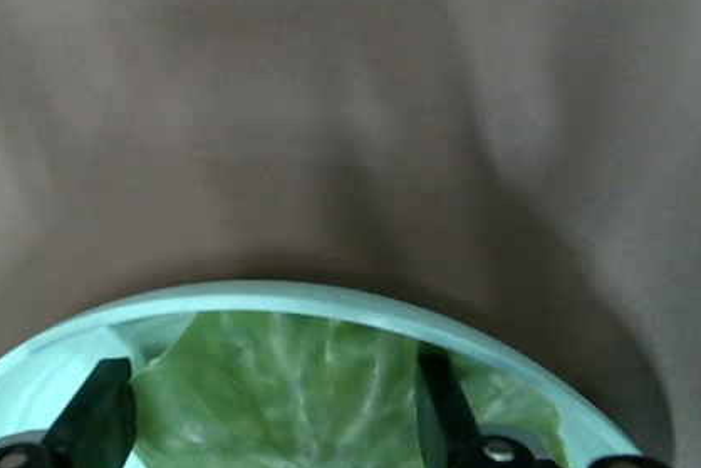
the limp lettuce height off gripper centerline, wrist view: Down 0.3cm.
